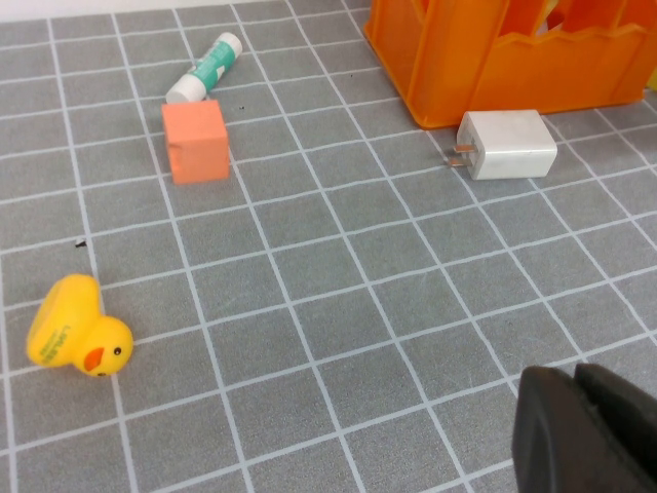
Estimate the distance from the camera to the orange cube. Use a full sentence. Relative to the camera, the orange cube sits at a depth of 383 millimetres.
What's the grasp width for the yellow duck at pixel (69, 331)? Use a full sentence. The yellow duck at pixel (69, 331) measures 44 millimetres across.
For a 100 millimetres opening, is the white adapter narrow enough? Yes or no? Yes.
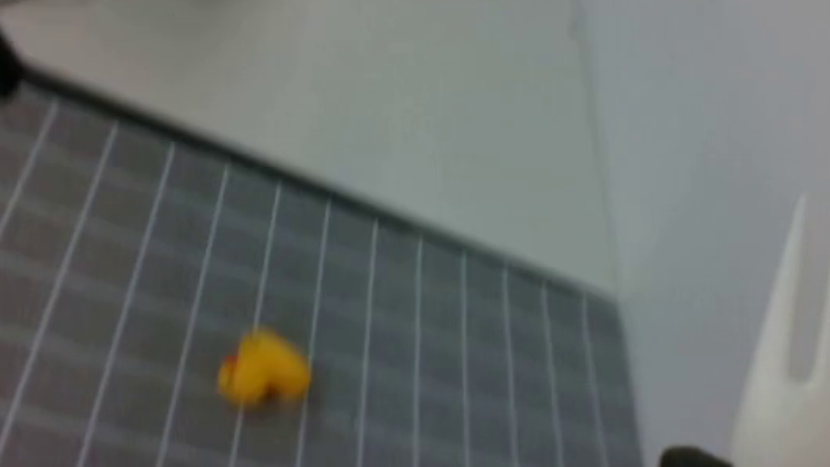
Estimate the distance from the camera to the yellow duck. Use a full sentence. Relative to the camera, the yellow duck sits at a depth of 578 millimetres.
